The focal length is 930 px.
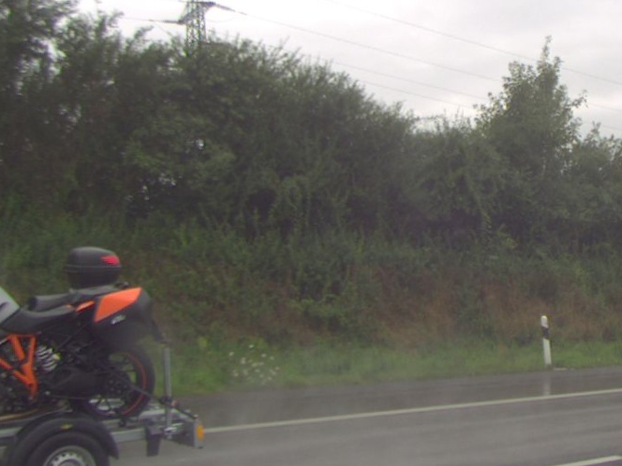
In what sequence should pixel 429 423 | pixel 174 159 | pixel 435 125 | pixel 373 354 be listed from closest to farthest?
pixel 429 423, pixel 373 354, pixel 174 159, pixel 435 125

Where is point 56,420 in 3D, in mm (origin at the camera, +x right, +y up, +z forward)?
(-1738, -1258, 6660)

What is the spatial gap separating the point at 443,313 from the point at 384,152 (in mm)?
5555

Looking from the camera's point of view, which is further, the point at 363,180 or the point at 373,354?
the point at 363,180

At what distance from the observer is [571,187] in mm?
28203

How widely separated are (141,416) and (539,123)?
907 inches

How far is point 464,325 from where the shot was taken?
72.7 ft

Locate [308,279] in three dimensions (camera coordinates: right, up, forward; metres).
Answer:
(-0.01, -1.02, 21.38)

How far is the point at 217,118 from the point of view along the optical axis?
879 inches

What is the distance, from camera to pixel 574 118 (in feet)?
103

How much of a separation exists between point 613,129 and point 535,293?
994 centimetres

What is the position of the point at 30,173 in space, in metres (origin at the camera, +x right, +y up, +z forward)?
(-5.74, 1.17, 20.38)

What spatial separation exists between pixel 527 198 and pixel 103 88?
43.3 ft

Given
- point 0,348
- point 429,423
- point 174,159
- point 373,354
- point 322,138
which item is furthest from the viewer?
point 322,138

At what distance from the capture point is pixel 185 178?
21531 mm

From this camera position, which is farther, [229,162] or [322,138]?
[322,138]

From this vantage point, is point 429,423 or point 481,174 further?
point 481,174

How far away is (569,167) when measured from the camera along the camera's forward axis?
3175 cm

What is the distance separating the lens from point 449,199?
25.6 m

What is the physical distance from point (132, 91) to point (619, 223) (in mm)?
17110

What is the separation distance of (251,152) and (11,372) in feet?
52.5

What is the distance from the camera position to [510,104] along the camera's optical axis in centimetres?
2916

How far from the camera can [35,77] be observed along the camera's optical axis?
19.7 m
